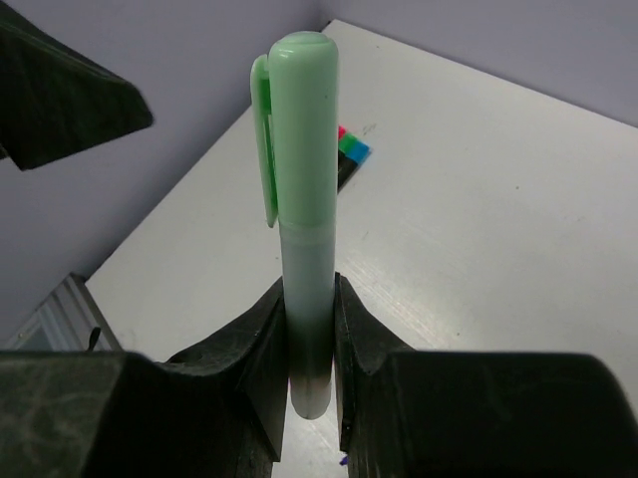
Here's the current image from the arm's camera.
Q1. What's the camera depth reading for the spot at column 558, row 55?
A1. 48.9 cm

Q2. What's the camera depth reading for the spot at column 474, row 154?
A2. 55.0 cm

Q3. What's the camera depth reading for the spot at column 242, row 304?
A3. 58.0 cm

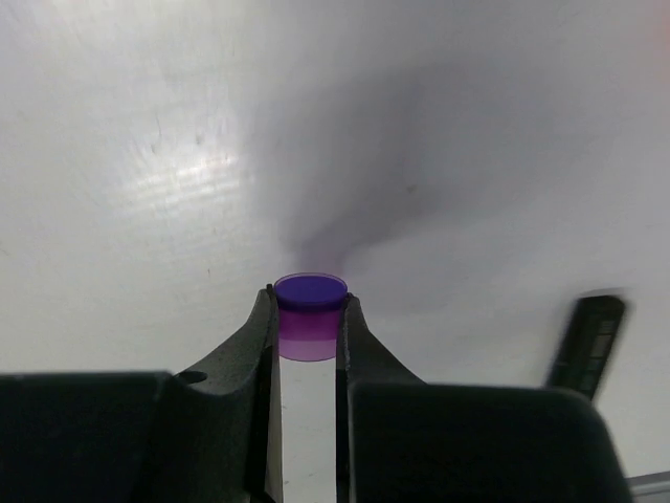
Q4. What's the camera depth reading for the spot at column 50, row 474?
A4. 3.0 cm

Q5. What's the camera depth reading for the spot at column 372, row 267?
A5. 17.0 cm

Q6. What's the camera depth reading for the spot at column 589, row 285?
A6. 18.4 cm

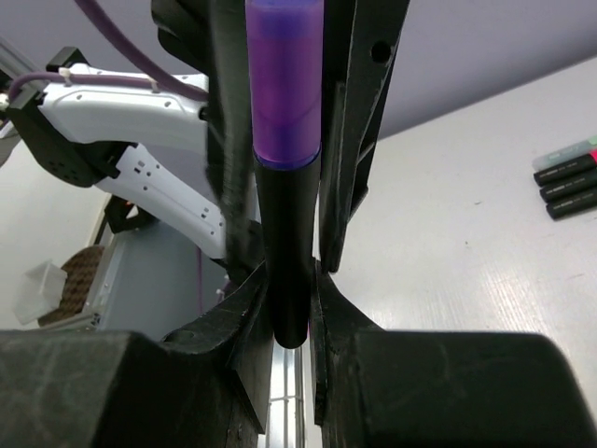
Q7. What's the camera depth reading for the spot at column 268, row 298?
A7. 11.4 cm

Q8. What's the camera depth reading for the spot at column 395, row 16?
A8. 13.2 cm

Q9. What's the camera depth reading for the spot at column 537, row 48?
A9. 64.3 cm

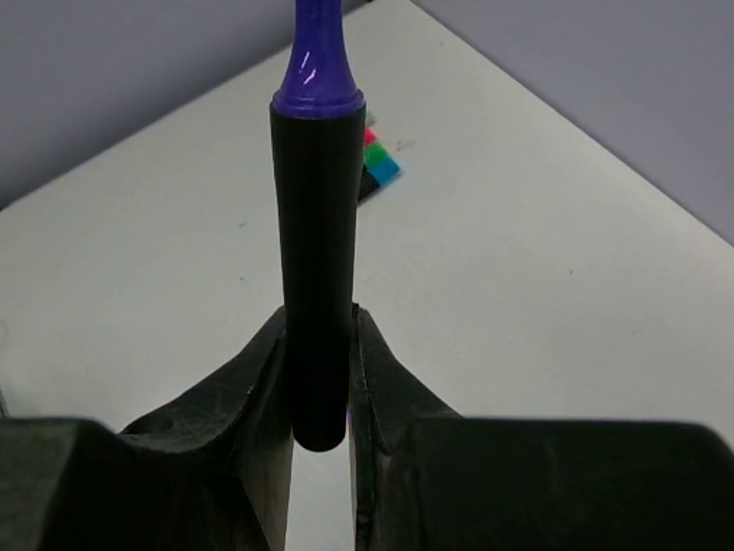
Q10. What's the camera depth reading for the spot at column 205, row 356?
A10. 58.0 cm

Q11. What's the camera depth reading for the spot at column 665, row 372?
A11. 53.4 cm

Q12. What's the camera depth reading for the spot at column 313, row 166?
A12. 9.6 cm

